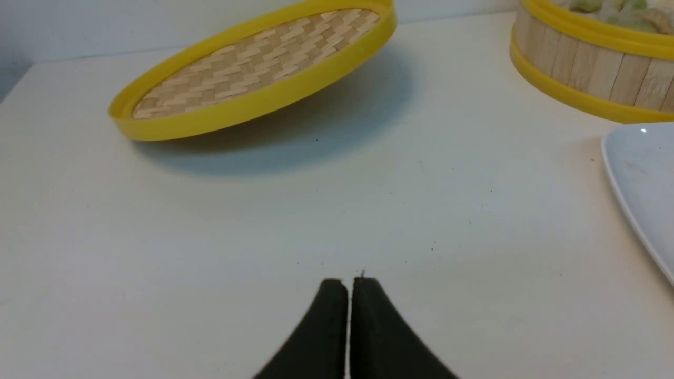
how much behind pixel 122,291 is pixel 160,77
I need it in inches. Round it. Reply in plain English. Answer: How much farther pixel 160,77 is than pixel 122,291 from the camera: 7 inches.
Compute the depth of pixel 558,201 in camera coordinates. I need it in inches. Round it. Reply in plain English. Answer: Measured from the camera, pixel 558,201 is 13 inches away.
Between pixel 100,281 and pixel 218,349, which is at greater depth? Reply in plain English. Answer: Of pixel 100,281 and pixel 218,349, the more remote from the camera is pixel 100,281.
Does the gap between the lens and pixel 166,300 exceed 5.7 inches? (Y/N) Answer: Y
How far does the camera sit from pixel 115,343 (inches)? Round it. Reply in plain English. Answer: The camera depth at pixel 115,343 is 10 inches.
Could you work out the distance between pixel 100,281 and pixel 115,343 (inches)? Round it. Reply in plain English. Answer: In the real scene, pixel 100,281 and pixel 115,343 are separated by 2 inches, point to point.
Distance from pixel 160,77 to pixel 218,349 (inches)? Round it. Reply in plain English. Answer: The distance from pixel 218,349 to pixel 160,77 is 12 inches.
